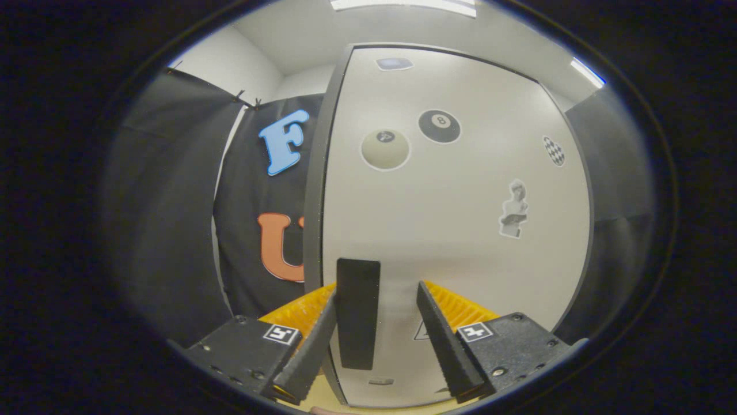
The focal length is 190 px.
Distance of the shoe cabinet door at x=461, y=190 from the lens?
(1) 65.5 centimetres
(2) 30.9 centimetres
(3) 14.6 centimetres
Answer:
(3) 14.6 centimetres
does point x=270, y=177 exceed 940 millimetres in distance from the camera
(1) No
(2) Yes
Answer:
(1) No
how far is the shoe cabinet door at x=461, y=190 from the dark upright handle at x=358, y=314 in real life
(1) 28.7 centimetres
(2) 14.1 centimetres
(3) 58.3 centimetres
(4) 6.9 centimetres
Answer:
(2) 14.1 centimetres
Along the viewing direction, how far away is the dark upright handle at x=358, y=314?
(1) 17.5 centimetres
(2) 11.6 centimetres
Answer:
(2) 11.6 centimetres
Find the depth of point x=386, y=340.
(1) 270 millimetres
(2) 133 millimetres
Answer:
(2) 133 millimetres
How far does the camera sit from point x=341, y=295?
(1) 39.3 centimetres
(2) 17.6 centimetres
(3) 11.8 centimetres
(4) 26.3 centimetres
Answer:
(3) 11.8 centimetres
